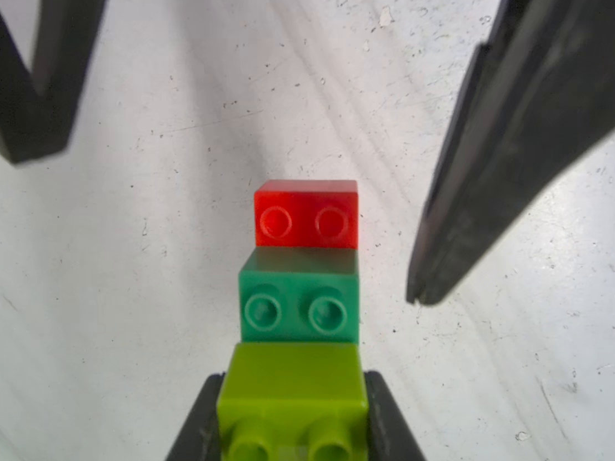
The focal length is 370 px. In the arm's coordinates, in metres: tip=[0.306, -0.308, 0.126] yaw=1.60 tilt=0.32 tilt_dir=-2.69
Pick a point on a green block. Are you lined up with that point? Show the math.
Green block: at (299, 310)
Where the gripper would land: (294, 389)
Offset right in the image ≈ 0.002 m
Offset up in the image ≈ 0.024 m
Image right, in the arm's axes = (cos(yaw), sin(yaw)) = (cos(1.60), sin(1.60)) = (-0.029, 1.000)
Image up, in the arm's axes = (-sin(yaw), cos(yaw)) = (-1.000, -0.029)
Move = offset right × image right + offset up × image up = 0.002 × (-0.029, 1.000) + 0.024 × (-1.000, -0.029) = (-0.024, 0.001) m
Target = tip + move = (0.306, -0.308) + (-0.024, 0.001) = (0.282, -0.307) m
Distance to move = √((-0.024)² + 0.001²) = 0.024 m
Lined up (within 0.02 m)? 0.024 ≥ 0.02, so no
